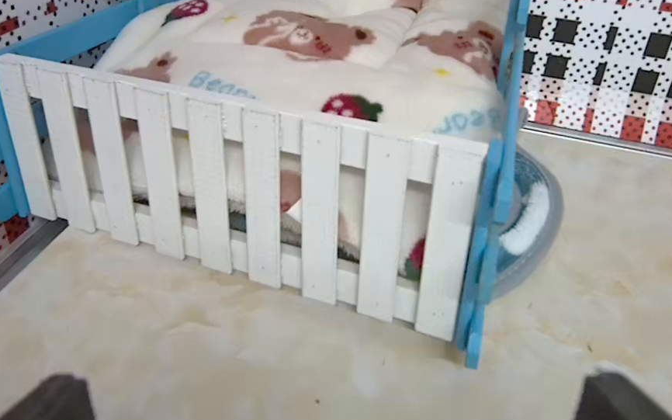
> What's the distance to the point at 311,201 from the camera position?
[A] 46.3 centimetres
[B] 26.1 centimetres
B
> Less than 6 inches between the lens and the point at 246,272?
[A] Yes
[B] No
B
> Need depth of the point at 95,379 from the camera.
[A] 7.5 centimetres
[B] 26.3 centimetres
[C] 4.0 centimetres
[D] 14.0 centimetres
B
